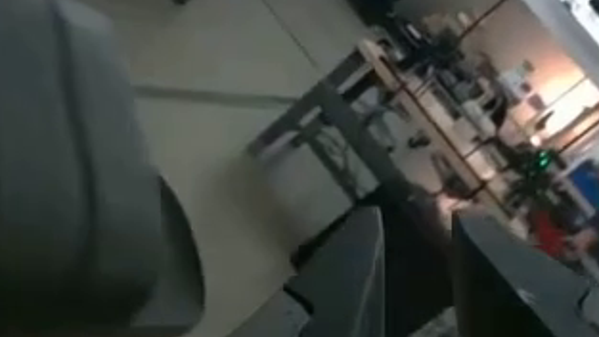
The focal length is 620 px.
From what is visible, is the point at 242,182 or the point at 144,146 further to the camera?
the point at 242,182

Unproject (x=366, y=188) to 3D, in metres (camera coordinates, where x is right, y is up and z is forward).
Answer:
(0.351, -0.100, 3.202)

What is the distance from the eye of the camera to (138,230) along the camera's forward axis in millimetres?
158

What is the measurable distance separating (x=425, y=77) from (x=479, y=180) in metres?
0.680

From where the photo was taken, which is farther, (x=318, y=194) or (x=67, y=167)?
(x=318, y=194)

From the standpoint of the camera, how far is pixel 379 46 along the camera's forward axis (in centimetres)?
311.0

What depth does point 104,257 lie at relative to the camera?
149mm

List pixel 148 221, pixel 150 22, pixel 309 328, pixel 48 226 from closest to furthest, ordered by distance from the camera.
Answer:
pixel 309 328 < pixel 48 226 < pixel 148 221 < pixel 150 22

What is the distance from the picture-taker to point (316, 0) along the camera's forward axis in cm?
460.7

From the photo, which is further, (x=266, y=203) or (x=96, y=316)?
(x=266, y=203)

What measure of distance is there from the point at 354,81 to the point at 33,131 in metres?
3.088

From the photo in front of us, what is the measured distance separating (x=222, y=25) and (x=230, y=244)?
195.9cm

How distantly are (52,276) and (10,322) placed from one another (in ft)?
0.039

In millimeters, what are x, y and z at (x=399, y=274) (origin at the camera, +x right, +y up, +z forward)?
(439, -459, 2718)

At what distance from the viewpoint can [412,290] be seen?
2.701 metres

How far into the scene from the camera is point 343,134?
10.282 ft

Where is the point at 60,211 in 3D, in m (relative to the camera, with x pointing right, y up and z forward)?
(-0.050, -0.009, 0.139)

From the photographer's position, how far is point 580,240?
9.572 ft

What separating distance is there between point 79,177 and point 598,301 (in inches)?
4.46

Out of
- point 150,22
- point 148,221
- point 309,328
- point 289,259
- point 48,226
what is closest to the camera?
point 309,328

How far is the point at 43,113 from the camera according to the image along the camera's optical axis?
144 millimetres

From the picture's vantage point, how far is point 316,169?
374.0 cm

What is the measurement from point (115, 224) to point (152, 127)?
263.5 cm
